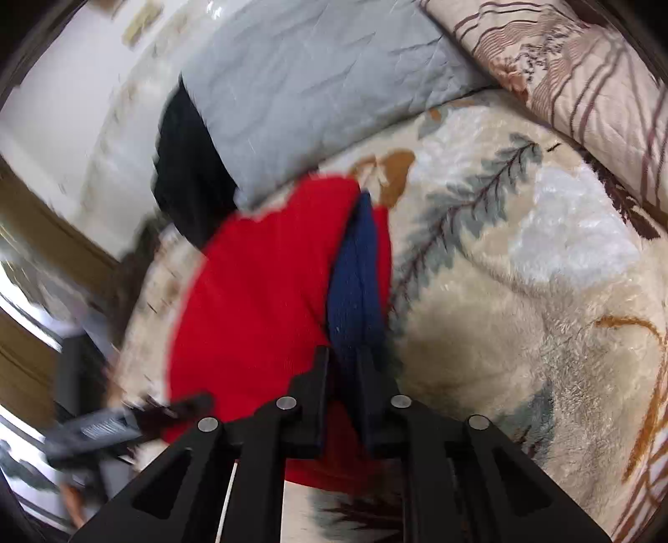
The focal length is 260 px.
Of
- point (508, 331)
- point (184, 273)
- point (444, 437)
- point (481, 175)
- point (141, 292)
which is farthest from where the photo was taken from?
point (141, 292)

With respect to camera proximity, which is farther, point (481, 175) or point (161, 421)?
point (481, 175)

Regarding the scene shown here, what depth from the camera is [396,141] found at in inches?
10.53

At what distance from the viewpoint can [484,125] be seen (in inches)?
7.38

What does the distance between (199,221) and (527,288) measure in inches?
18.81

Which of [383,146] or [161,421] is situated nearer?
[161,421]

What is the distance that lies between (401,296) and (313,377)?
3.71 inches

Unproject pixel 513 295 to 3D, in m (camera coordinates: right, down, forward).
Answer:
(0.096, 0.005, 0.117)

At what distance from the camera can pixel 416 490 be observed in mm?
43

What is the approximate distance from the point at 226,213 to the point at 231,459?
18.43 inches

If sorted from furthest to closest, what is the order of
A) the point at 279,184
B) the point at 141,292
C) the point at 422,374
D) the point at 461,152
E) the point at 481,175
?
the point at 141,292 → the point at 279,184 → the point at 461,152 → the point at 481,175 → the point at 422,374

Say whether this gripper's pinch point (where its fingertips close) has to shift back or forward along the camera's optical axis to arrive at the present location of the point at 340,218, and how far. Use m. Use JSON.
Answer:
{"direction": "forward", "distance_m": 0.044}

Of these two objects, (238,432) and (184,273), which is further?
(184,273)

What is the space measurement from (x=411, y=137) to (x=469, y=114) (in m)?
0.08

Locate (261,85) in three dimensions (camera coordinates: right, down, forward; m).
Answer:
(-0.114, -0.297, 0.282)

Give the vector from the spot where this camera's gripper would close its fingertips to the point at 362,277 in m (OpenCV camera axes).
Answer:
(0.013, -0.041, 0.023)

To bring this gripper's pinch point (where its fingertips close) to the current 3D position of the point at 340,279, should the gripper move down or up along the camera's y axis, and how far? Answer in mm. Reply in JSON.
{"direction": "up", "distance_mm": 41}

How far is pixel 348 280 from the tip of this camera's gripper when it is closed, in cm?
4.6

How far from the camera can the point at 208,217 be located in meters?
0.41

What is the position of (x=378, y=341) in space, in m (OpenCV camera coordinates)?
(0.022, 0.031, 0.140)

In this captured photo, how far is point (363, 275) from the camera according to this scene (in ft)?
0.51

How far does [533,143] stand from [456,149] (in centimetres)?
7.9

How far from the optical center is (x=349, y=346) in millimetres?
130

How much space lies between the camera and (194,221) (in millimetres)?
420

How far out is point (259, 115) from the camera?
0.997ft

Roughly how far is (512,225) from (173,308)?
543mm

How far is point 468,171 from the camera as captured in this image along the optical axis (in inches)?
7.08
